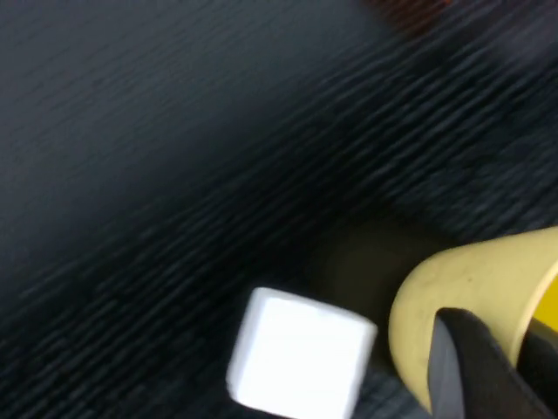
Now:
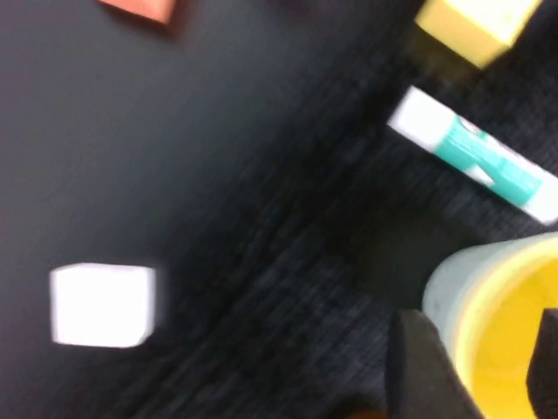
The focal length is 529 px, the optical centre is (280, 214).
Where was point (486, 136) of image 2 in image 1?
out of view
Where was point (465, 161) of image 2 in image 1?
out of view
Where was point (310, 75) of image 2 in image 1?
out of view
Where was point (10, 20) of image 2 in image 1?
out of view
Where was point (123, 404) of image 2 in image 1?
out of view
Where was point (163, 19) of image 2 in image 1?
out of view
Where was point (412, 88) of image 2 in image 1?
out of view
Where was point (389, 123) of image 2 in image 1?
out of view
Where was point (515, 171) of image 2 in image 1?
out of view
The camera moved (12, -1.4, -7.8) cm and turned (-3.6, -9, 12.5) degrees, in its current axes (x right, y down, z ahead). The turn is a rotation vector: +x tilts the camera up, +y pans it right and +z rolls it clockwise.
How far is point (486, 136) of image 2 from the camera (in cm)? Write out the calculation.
In image 1: out of view, so can't triangulate
Estimated depth: about 25.2 cm
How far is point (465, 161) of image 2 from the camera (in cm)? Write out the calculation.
In image 1: out of view, so can't triangulate
Estimated depth: about 25.2 cm
